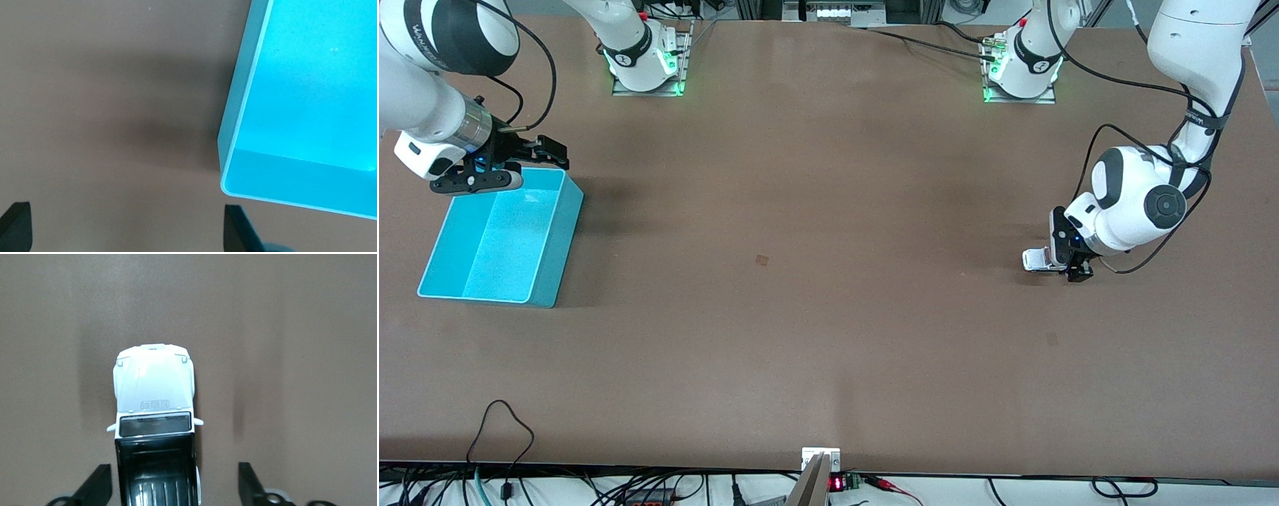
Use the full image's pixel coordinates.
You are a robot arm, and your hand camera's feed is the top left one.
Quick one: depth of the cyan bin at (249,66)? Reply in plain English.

Relative to the camera, the cyan bin at (249,66) sits at a depth of 0.320 meters.

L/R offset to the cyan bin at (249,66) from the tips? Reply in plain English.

I need to move sideways to line up with the cyan bin at (249,66), and the move is 0.108 meters right.

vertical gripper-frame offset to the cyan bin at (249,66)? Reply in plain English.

The gripper-frame vertical offset from the gripper line to the cyan bin at (249,66) comes out to 0.067 meters up.

